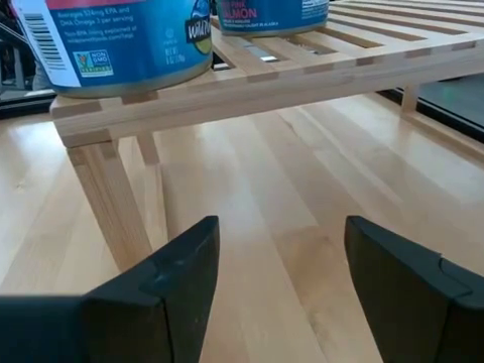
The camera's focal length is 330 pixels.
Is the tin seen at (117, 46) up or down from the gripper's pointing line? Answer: up
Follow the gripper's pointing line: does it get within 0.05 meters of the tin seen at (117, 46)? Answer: nope
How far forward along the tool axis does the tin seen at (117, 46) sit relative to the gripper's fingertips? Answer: 0.058 meters
